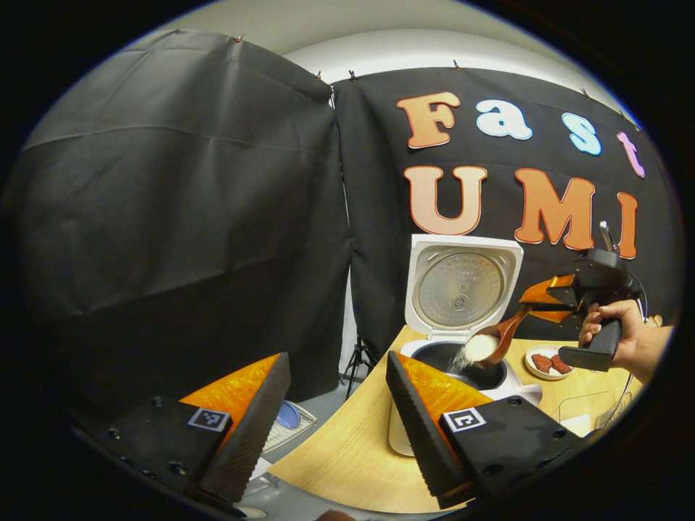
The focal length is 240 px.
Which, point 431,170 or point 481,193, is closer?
point 481,193

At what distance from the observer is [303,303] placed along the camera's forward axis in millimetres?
855

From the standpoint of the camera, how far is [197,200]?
0.456 metres

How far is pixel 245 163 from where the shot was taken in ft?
1.865

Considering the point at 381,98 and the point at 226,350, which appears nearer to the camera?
the point at 226,350

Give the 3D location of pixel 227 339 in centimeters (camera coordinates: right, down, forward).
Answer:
(-34.2, 25.9, 56.5)

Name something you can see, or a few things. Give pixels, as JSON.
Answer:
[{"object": "table", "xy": [343, 464]}]

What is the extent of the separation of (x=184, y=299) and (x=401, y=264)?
862mm

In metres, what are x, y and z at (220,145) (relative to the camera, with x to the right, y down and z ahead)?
(-0.341, -0.359, 0.490)

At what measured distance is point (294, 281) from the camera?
0.803 metres

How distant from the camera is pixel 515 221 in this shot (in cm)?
69.2

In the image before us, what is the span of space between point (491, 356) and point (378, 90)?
1.295 metres

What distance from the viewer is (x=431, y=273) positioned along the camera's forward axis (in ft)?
1.481

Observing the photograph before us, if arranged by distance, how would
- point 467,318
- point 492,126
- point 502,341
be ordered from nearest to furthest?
point 502,341 < point 467,318 < point 492,126

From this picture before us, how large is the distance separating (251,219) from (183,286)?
0.283 m

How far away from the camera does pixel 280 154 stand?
0.688 meters

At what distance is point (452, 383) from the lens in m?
0.098

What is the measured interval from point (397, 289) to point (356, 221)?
1.366 ft
